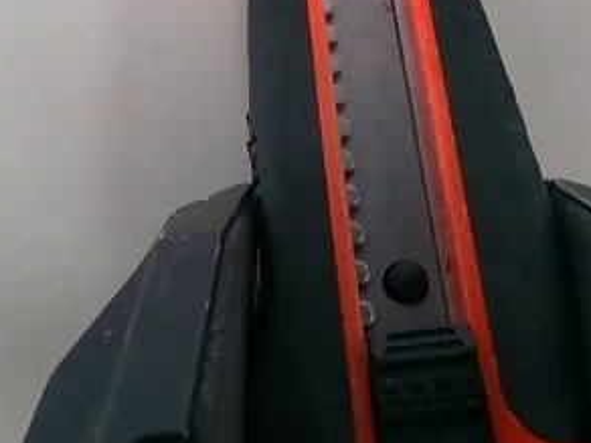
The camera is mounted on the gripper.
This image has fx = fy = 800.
**Question:** Please tell me the depth of the orange-black utility knife at <391, 231> as seen from the camera. (in mm) Don't use digits.
**Answer:** eighty-nine millimetres

**Question:** the depth at the spot at pixel <197, 57>, in mm? Don't use digits.
**Answer:** one hundred twenty millimetres

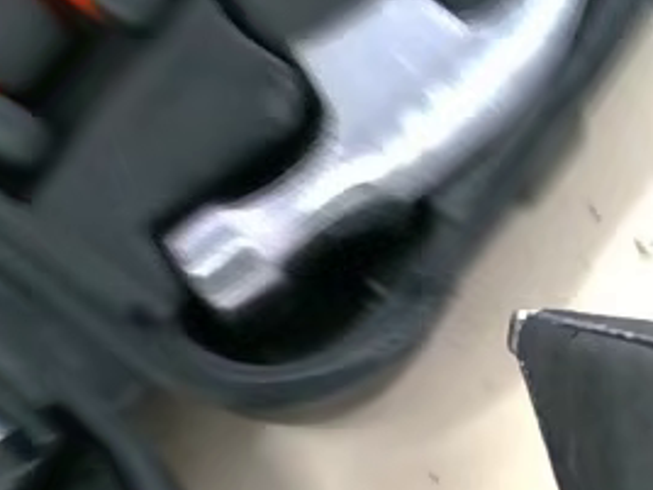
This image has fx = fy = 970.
**Question:** Please tell me the depth of the hammer at <432, 142> as seen from the camera. (in mm) Don't use digits.
**Answer:** one hundred sixty-nine millimetres

**Question:** the depth at the spot at pixel <171, 174>, in mm? Don't use digits.
**Answer:** one hundred seventy-two millimetres

